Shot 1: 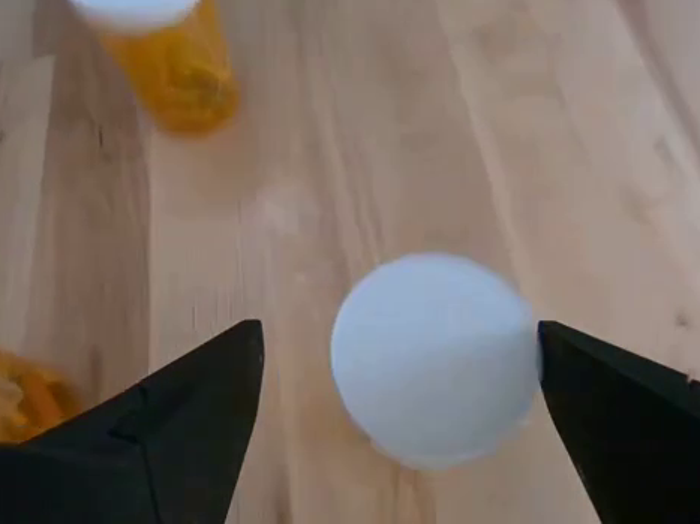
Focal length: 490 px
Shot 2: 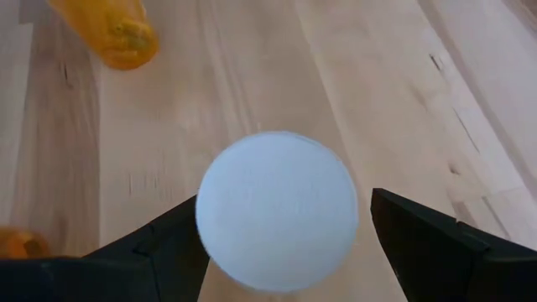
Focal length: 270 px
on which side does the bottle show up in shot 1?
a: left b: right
a
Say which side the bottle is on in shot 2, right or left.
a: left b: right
a
